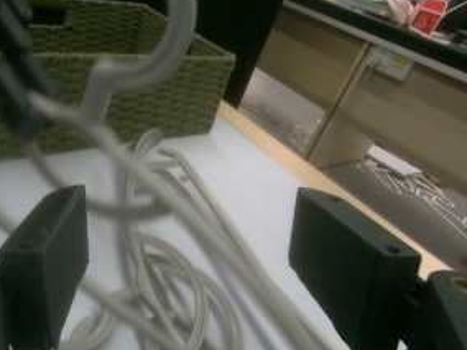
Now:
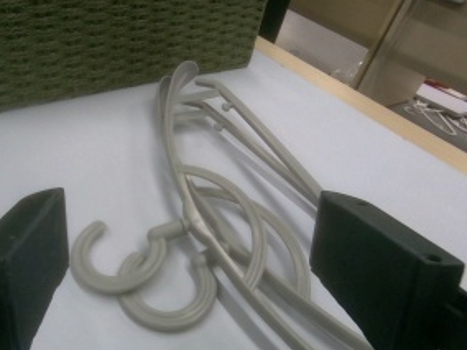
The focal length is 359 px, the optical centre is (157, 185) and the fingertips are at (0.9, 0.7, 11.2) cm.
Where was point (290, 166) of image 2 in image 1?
[232, 238]
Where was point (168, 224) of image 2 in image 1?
[121, 291]
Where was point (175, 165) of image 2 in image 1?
[131, 231]
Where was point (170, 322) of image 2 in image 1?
out of view
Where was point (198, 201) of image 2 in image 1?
[150, 267]
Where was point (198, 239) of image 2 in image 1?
[147, 306]
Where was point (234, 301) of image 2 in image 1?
out of view
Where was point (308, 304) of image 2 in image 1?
out of view
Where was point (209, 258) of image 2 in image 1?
[155, 325]
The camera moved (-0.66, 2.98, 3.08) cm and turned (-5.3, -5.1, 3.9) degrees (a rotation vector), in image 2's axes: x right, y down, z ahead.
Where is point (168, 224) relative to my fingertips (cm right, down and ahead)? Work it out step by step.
Same point in image 1: (121, 291)
Lens distortion: small
With the camera's turn undone = (121, 291) rotated by (5.3, 5.1, -3.9) degrees = (159, 256)
Shift in y = 256 - 224 = 32 px
Pixels from centre = 256 - 185 = 71 px
Depth = (focal length * move down - pixels from centre * move ahead) / shift = (359 * 2.98 - 71 * 3.08) / 32 = (1069.82 - 218.68) / 32 = 851.14 / 32 = 26.6 cm
Right of the camera = (x - centre x) * depth / focal length = (168 - 157) * 26.6 / 359 = 0.8 cm
Down from the camera = (y - centre y) * depth / focal length = (224 - 185) * 26.6 / 359 = 2.9 cm
Offset = (right, down, depth) - fingertips = (0.8, 2.9, 26.6) - (0.9, 0.7, 11.2) = (-0.1, 2.2, 15.4) cm
Would closing now pinch that exact spot? no
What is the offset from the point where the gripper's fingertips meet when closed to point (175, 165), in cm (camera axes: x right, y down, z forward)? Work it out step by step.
Same point in image 1: (131, 231)
Lens distortion: small
With the camera's turn undone = (131, 231) rotated by (5.3, 5.1, -3.9) degrees = (165, 198)
Shift in y = 198 - 165 = 33 px
Pixels from centre = 198 - 185 = 13 px
Depth = (focal length * move down - pixels from centre * move ahead) / shift = (359 * 2.98 - 13 * 3.08) / 33 = (1069.82 - 40.04) / 33 = 1029.78 / 33 = 31.2 cm
Right of the camera = (x - centre x) * depth / focal length = (175 - 157) * 31.2 / 359 = 1.6 cm
Down from the camera = (y - centre y) * depth / focal length = (165 - 185) * 31.2 / 359 = -1.7 cm
Offset = (right, down, depth) - fingertips = (1.6, -1.7, 31.2) - (0.9, 0.7, 11.2) = (0.7, -2.4, 20.0) cm
Would closing now pinch that exact spot? no
